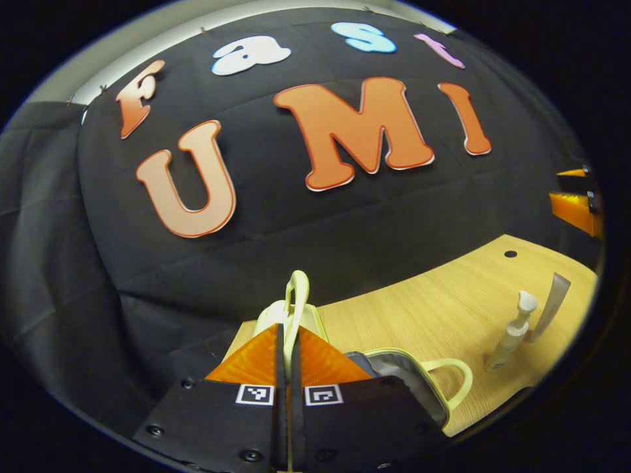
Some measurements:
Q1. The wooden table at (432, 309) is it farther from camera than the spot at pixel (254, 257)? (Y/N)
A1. N

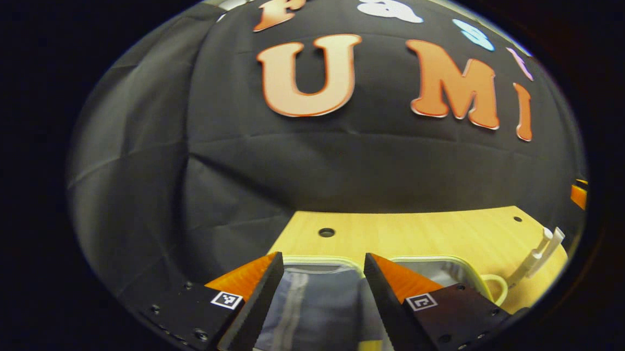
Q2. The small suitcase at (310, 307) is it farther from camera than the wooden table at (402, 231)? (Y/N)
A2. N

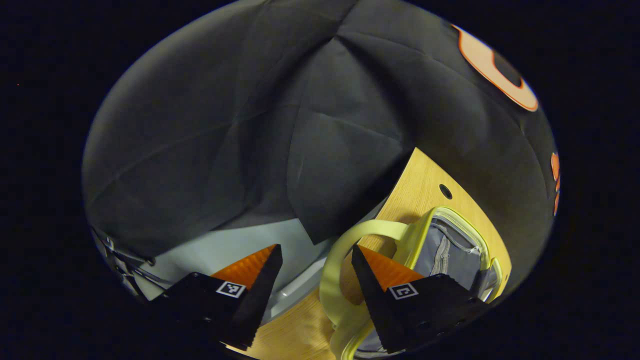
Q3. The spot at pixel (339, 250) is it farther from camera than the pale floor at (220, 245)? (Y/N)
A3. N

